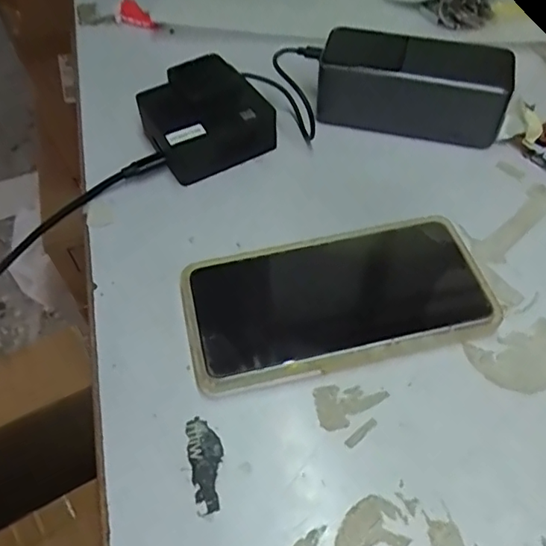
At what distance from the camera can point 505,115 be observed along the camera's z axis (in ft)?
1.292

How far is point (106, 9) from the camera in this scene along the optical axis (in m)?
0.579

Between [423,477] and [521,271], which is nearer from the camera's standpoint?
[423,477]

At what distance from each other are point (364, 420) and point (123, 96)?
48.0 centimetres

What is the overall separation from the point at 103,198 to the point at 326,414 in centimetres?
20.9

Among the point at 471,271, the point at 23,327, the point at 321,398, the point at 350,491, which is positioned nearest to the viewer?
the point at 350,491

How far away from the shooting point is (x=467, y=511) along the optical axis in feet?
0.830

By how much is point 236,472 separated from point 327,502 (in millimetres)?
45

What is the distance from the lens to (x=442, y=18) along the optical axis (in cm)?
48.2

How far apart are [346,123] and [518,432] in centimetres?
24.8

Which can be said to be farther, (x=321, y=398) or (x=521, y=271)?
(x=521, y=271)

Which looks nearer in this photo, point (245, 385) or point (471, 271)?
point (245, 385)

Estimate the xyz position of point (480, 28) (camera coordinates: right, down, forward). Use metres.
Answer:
(0.179, -0.211, 0.475)

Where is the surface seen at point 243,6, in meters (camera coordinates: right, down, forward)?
(-0.034, -0.304, 0.628)

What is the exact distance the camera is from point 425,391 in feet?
0.947

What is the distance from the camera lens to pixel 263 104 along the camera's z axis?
385 millimetres

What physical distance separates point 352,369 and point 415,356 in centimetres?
3.5

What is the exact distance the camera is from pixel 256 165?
395 mm

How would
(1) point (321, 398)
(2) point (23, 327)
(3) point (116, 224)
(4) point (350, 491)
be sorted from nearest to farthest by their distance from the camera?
1. (4) point (350, 491)
2. (1) point (321, 398)
3. (3) point (116, 224)
4. (2) point (23, 327)

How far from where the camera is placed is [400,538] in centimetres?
24.5

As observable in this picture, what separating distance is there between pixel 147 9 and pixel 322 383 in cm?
42.8

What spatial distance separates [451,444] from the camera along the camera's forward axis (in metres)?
0.273

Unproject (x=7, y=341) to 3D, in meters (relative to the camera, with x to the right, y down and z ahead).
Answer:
(-0.582, 0.151, 1.210)
